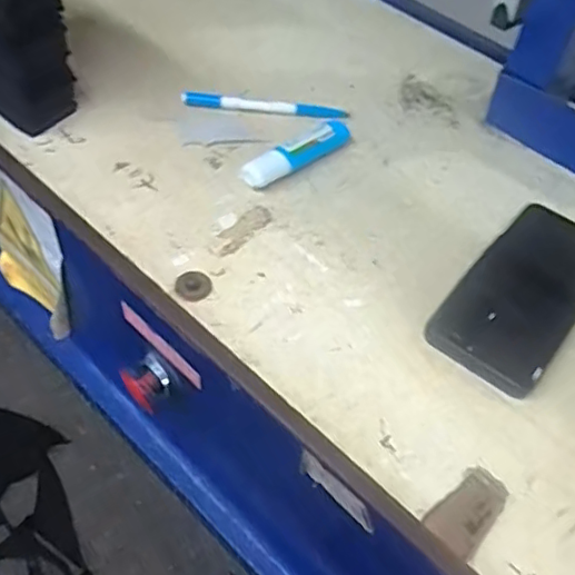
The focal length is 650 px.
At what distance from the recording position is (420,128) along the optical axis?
56.4 cm

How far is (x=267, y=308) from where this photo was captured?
42.1cm

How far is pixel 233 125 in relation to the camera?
1.773ft

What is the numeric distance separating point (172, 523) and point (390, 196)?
1.196ft

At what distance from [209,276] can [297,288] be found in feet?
0.19

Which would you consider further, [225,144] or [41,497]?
[41,497]

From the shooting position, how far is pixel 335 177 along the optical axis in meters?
0.51

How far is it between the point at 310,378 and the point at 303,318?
46 mm

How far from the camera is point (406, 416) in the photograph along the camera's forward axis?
380mm

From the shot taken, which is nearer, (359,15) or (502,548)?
(502,548)

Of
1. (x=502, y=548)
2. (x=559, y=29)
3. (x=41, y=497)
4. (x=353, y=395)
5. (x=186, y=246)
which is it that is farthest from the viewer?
(x=41, y=497)

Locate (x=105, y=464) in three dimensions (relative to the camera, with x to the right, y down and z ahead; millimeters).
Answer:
(-180, 175, 645)

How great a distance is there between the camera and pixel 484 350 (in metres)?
0.41

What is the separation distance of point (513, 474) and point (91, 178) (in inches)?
13.81

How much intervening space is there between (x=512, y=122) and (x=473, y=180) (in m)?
0.08

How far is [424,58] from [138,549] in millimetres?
530

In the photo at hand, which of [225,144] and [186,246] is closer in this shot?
[186,246]

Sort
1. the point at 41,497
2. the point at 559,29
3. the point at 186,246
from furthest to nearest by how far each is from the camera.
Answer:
the point at 41,497 > the point at 559,29 > the point at 186,246

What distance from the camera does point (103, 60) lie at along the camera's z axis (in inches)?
23.82

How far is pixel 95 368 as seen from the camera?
0.58 m

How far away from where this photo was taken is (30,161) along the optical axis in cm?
48.5

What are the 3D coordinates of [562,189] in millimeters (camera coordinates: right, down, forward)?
(220, -78, 516)

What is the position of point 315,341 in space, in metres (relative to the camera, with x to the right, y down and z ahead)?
(0.018, 0.034, 0.407)
